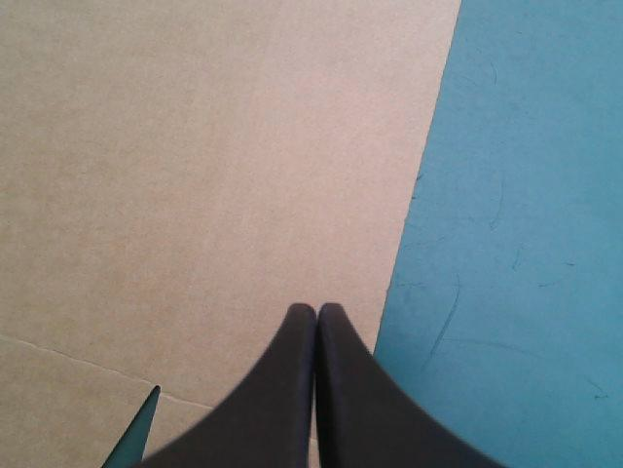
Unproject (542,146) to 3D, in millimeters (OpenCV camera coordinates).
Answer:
(124, -35, 259)

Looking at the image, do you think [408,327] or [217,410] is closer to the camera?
[217,410]

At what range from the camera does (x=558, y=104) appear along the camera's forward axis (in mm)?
263

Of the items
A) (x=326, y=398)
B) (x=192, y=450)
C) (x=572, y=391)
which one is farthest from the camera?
(x=572, y=391)

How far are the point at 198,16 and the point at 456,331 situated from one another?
22.7 centimetres

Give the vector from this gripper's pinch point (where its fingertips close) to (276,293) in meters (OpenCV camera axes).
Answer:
(-0.019, 0.011, 0.130)

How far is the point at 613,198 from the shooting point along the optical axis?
0.826 feet

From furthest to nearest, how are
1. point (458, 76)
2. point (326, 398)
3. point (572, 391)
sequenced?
point (458, 76)
point (572, 391)
point (326, 398)

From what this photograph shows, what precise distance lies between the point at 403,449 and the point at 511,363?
0.20 meters

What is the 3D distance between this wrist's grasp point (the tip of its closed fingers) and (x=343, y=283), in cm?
13.0

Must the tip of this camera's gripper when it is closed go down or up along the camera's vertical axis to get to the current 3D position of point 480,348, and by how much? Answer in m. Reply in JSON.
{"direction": "down", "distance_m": 0.036}

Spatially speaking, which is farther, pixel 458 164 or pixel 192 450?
pixel 458 164

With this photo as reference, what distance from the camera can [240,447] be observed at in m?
0.06

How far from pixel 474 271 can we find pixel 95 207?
0.21 m

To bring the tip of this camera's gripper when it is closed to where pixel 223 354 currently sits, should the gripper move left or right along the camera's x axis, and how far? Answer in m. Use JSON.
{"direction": "left", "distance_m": 0.046}

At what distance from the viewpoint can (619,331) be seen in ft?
0.79

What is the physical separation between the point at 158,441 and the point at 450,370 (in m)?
0.15

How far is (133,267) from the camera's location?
25.9 centimetres

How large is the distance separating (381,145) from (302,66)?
0.07 metres

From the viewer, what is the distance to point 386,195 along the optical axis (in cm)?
25.9

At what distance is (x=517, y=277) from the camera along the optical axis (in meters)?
0.25

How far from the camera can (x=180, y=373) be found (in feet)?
0.81

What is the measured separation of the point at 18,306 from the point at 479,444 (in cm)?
24.6

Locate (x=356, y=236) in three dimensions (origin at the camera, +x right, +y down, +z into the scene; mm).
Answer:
(25, 13, 256)

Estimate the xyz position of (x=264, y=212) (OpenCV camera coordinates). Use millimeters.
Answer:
(-25, 0, 261)

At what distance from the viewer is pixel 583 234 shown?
249 mm
